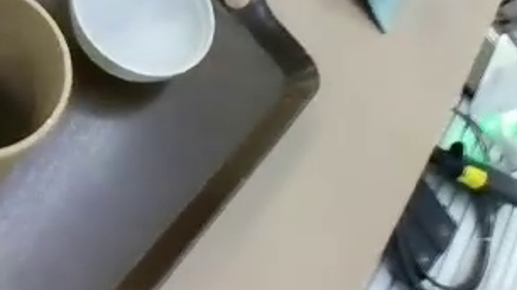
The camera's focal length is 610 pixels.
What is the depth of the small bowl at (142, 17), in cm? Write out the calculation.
Physical size ≈ 10.9 cm
Edges: (71, 11), (212, 11)
Apparent size = 212 - 71 = 141 px
Distance = focal length * physical size / apparent size = 610 * 10.9 / 141 = 47.2 cm
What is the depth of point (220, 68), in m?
0.53
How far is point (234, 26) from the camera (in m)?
0.56
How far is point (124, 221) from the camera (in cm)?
43.8
